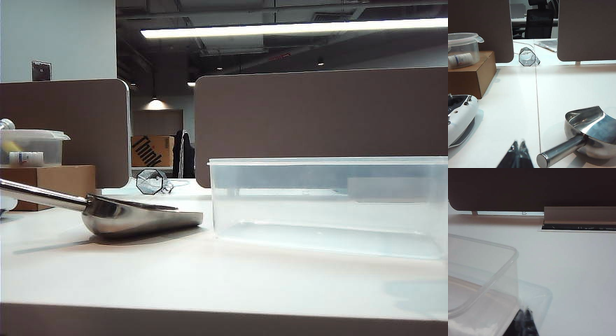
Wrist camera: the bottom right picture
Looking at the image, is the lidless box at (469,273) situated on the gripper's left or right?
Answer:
That's left.
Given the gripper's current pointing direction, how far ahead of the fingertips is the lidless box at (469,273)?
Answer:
22.9cm.
